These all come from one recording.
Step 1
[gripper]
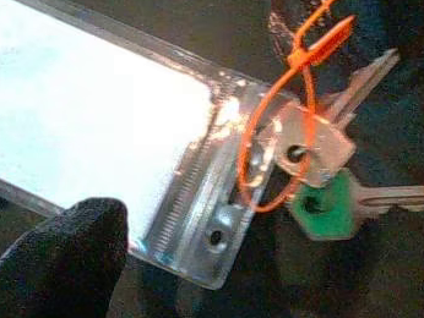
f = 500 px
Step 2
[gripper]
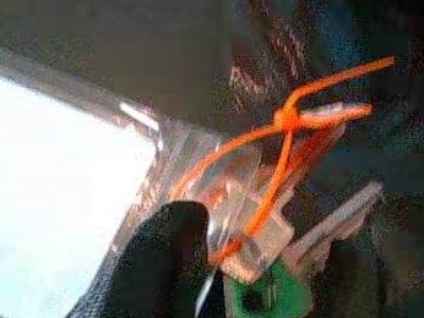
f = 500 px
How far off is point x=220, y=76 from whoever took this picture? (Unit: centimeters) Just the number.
14.2
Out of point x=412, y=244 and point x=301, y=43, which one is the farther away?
point x=301, y=43
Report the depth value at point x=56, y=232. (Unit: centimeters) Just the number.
11.8
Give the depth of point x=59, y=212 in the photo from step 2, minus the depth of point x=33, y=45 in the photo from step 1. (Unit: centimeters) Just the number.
-2.6
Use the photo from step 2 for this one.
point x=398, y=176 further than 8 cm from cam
Yep
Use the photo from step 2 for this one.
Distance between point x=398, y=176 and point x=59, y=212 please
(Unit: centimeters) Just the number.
8.9
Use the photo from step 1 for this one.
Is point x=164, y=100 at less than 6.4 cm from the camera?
Nope
